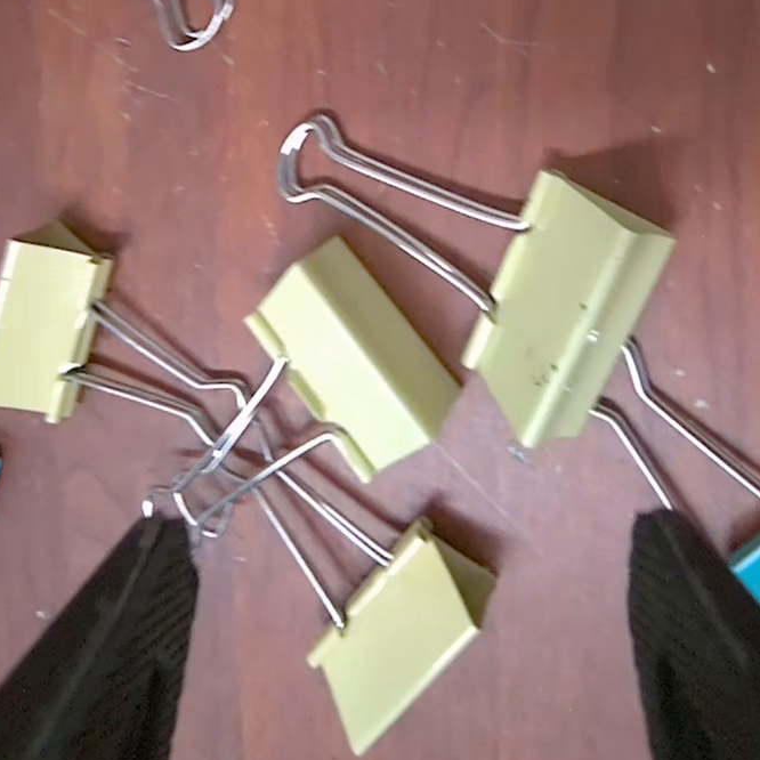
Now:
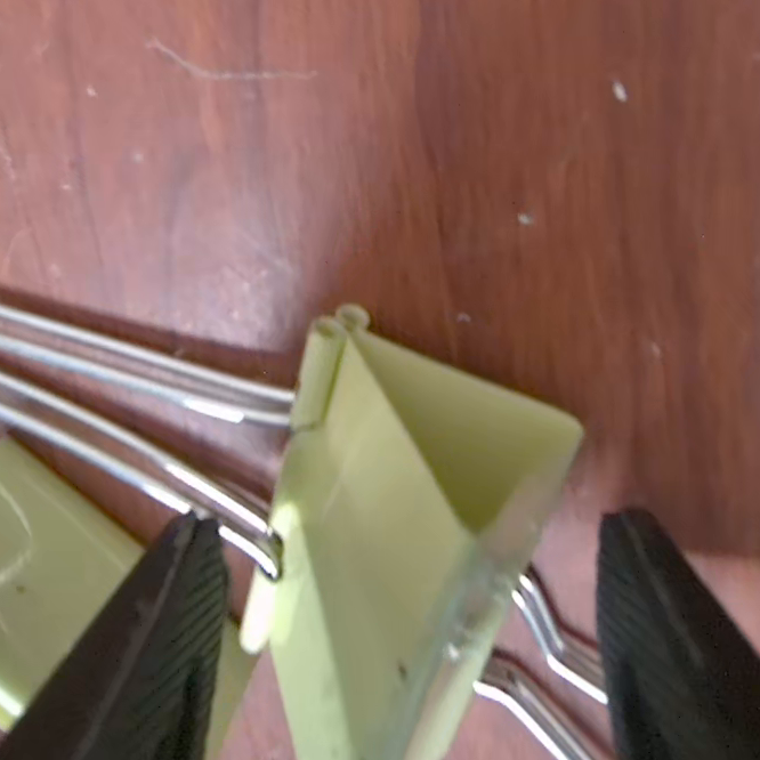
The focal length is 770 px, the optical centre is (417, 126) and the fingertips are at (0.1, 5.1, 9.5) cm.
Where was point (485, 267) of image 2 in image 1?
[632, 153]
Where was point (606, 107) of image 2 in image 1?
[703, 75]
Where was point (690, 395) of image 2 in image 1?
[734, 234]
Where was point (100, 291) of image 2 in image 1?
[418, 153]
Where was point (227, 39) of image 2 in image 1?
[518, 25]
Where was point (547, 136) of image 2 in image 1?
[672, 87]
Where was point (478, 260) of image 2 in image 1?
[629, 149]
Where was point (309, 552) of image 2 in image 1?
[511, 307]
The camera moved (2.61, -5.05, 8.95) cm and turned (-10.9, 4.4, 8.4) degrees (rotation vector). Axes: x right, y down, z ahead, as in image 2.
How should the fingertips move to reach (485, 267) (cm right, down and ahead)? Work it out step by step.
Same point in image 1: (632, 153)
Lens distortion: small
Without the rotation = (632, 153) rotated by (10.9, -4.4, -8.4) degrees = (563, -21)
Parallax in y = -21 - 267 = -288 px
Pixels from centre = -21 - 126 = -147 px
Depth = (focal length * move down - pixels from centre * move ahead) / parallax = (770 * (-5.05) - (-147) * 8.95) / (-288) = (-3888.5 - (-1315.65)) / (-288) = -2572.85 / (-288) = 8.9 cm
Right of the camera = (x - centre x) * depth / focal length = (485 - 417) * 8.9 / 770 = 0.8 cm
Down from the camera = (y - centre y) * depth / focal length = (267 - 126) * 8.9 / 770 = 1.6 cm
From the fingertips = (right, down, depth) - fingertips = (0.8, 1.6, 8.9) - (0.1, 5.1, 9.5) = (0.7, -3.5, -0.6) cm
Between the fingers? no
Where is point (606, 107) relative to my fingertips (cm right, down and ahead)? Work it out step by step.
Same point in image 1: (703, 75)
Lens distortion: small
Without the rotation = (703, 75) rotated by (10.9, -4.4, -8.4) degrees = (625, -110)
Parallax in y = -110 - 107 = -217 px
Pixels from centre = -110 - 126 = -236 px
Depth = (focal length * move down - pixels from centre * move ahead) / parallax = (770 * (-5.05) - (-236) * 8.95) / (-217) = (-3888.5 - (-2112.2)) / (-217) = -1776.3 / (-217) = 8.2 cm
Right of the camera = (x - centre x) * depth / focal length = (606 - 417) * 8.2 / 770 = 2.0 cm
Down from the camera = (y - centre y) * depth / focal length = (107 - 126) * 8.2 / 770 = -0.2 cm
From the fingertips = (right, down, depth) - fingertips = (2.0, -0.2, 8.2) - (0.1, 5.1, 9.5) = (1.9, -5.3, -1.3) cm
Between the fingers? no
